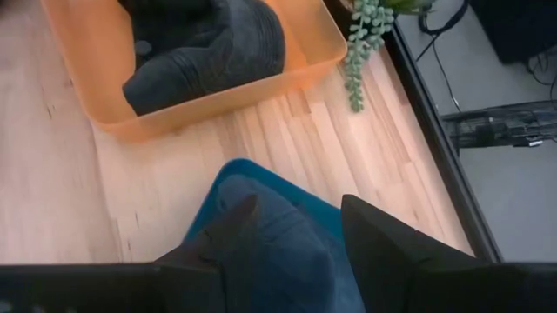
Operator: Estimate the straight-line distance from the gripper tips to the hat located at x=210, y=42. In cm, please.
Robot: Roughly 20.4 cm.
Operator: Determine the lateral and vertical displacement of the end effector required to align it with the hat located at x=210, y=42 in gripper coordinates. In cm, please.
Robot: To center the hat located at x=210, y=42 on the tool axis, the gripper moves 7.2 cm left and 6.5 cm up.
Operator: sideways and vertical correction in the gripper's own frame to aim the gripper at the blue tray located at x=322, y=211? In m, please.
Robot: Move the gripper 0.029 m right and 0.077 m down.
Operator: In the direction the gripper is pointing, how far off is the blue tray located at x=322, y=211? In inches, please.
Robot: The blue tray located at x=322, y=211 is 4.8 in ahead.
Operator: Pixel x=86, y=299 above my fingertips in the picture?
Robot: No.
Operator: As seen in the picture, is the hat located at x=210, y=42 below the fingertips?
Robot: No.
